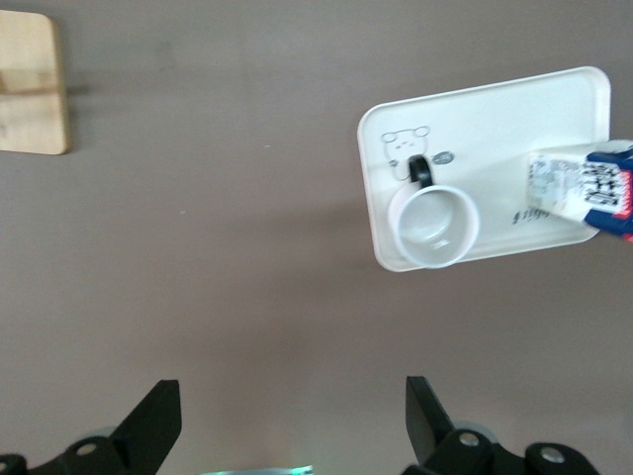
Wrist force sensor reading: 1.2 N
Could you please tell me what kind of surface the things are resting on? They are on a plain, smooth, greyish-brown surface.
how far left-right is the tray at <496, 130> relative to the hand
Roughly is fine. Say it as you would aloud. two hundred thirty-one millimetres to the right
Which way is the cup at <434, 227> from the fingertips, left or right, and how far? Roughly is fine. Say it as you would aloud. one hundred sixty-four millimetres to the right
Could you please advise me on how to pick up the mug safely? Grip it gently by its handle or rim and keep it upright as you lift.
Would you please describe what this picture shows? A robot's dark gripper is above a plain surface with a white tray holding a mug and a blue, white and red package, with part of a wooden item at the upper left.
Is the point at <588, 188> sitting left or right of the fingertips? right
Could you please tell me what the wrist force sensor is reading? 1.2 N
